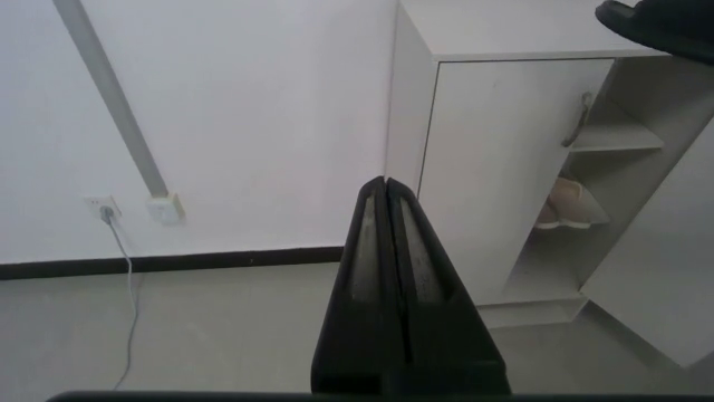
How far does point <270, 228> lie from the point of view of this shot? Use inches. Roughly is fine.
About 45 in.
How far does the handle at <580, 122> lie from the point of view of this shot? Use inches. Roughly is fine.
About 23 in.
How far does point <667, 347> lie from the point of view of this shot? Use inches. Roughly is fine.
About 35 in.
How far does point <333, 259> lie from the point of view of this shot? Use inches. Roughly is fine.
About 49 in.
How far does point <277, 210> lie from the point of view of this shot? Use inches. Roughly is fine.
About 43 in.
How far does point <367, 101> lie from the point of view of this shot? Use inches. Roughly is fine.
About 34 in.
